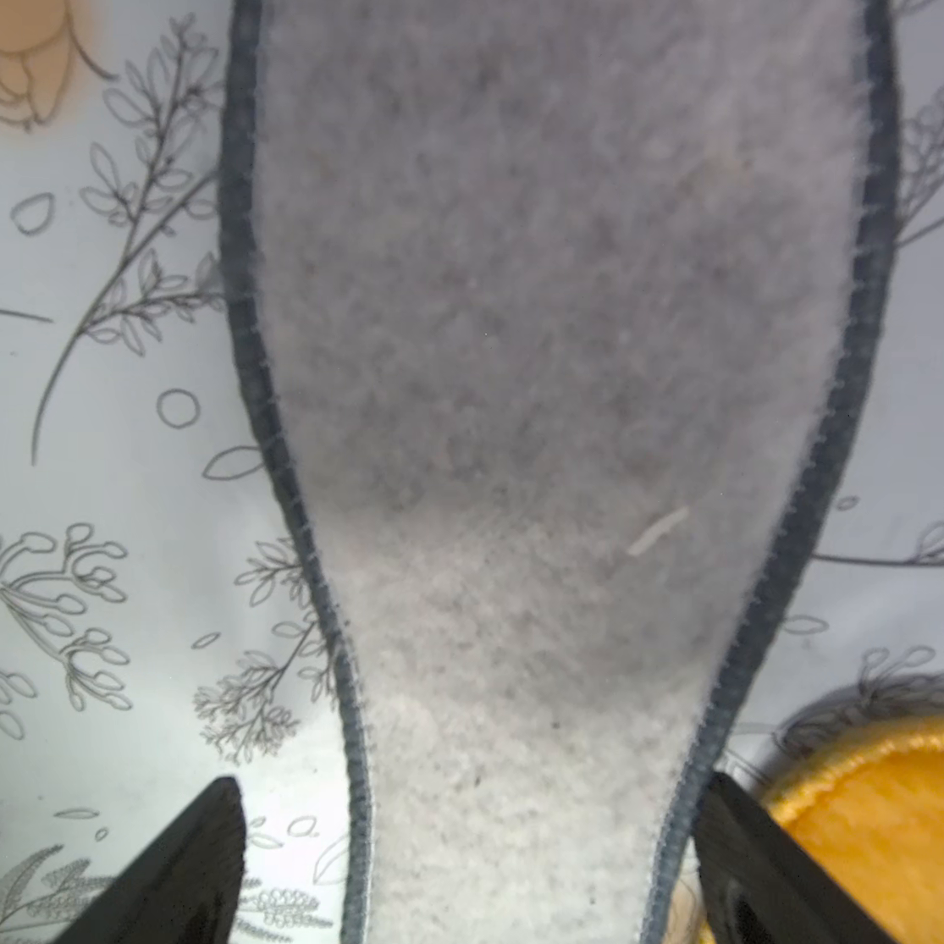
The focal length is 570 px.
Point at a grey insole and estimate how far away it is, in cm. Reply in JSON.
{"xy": [558, 323], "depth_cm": 7.8}
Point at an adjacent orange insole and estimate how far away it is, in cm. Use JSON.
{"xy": [919, 852], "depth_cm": 9.3}
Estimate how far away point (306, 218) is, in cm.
7.7
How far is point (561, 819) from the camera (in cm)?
10.3
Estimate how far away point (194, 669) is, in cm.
10.3
